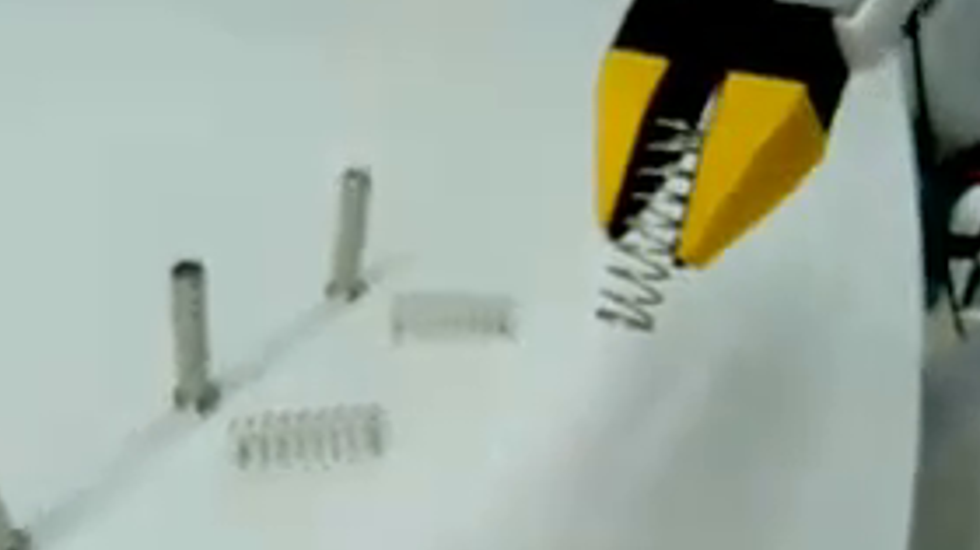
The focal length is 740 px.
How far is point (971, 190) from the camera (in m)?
0.828
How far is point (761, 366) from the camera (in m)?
0.323
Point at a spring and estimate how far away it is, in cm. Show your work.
Position in the image: (302, 439)
Edges: (233, 442), (386, 433)
Span in pixels = sqrt((386 - 233)^2 + (442 - 433)^2) = 153 px
True span ≈ 5.4 cm
Depth = focal length * true span / span in pixels = 740 * 5.4 / 153 = 26.1 cm
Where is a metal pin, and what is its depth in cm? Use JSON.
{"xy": [1, 544], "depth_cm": 17.7}
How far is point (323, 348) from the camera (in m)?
0.290
